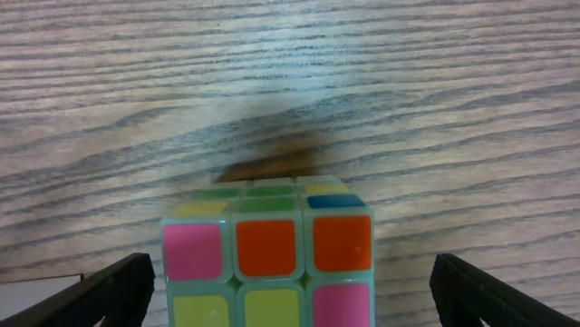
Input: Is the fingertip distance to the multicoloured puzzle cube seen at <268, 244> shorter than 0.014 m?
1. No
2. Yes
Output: 1.
